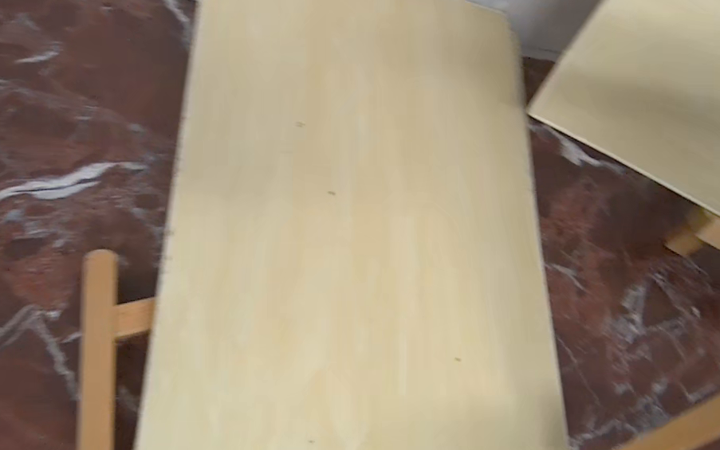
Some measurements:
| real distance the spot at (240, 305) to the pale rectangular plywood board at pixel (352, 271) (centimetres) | 8.4 |
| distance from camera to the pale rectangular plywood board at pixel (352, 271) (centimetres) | 38.2 |
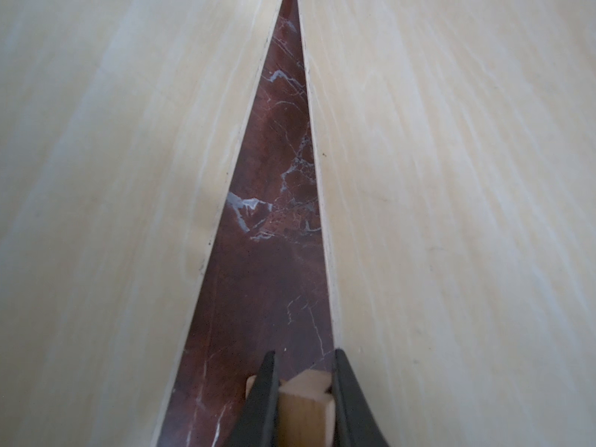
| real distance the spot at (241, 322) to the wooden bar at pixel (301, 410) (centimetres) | 6.0 |
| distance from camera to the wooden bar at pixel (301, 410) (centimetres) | 7.6 |
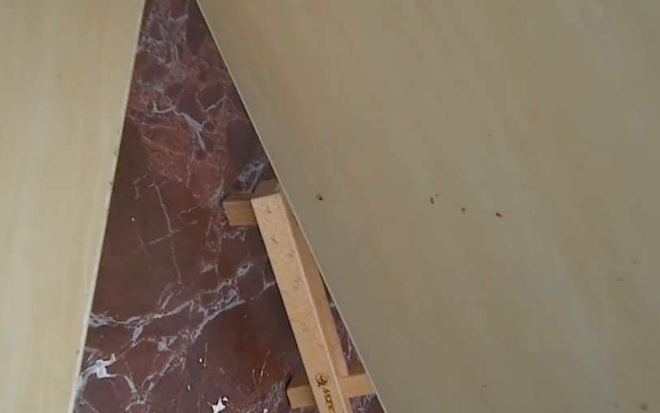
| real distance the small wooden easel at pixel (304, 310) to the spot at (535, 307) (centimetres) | 16.9 |
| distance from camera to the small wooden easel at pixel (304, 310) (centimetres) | 37.8 |
